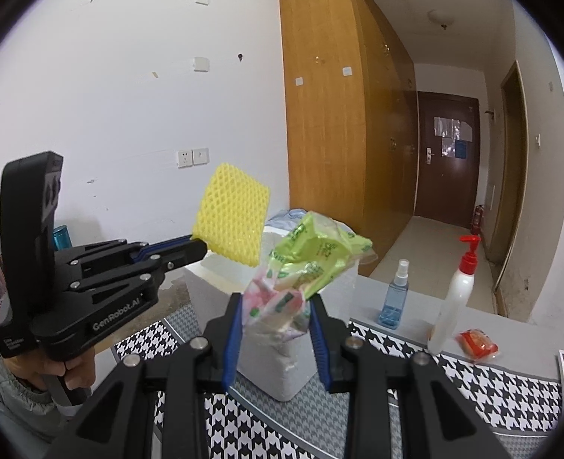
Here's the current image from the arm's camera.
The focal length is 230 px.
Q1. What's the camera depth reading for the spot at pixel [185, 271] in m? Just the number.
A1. 0.274

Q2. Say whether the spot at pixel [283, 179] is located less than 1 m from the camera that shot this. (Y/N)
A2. N

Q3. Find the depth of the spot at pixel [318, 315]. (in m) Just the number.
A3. 0.096

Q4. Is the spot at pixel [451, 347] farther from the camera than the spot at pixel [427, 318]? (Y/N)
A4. N

